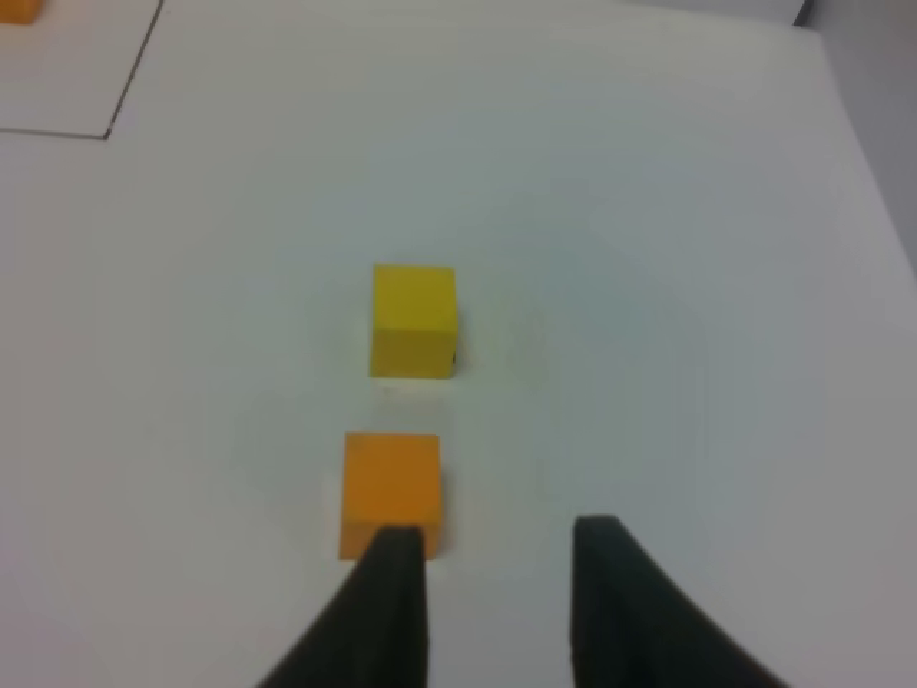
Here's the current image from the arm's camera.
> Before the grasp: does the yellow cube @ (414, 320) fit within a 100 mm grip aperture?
Yep.
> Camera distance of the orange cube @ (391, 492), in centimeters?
35.3 cm.
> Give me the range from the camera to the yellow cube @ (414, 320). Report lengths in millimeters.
405 mm.
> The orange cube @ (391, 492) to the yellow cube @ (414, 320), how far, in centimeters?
8.8 cm.
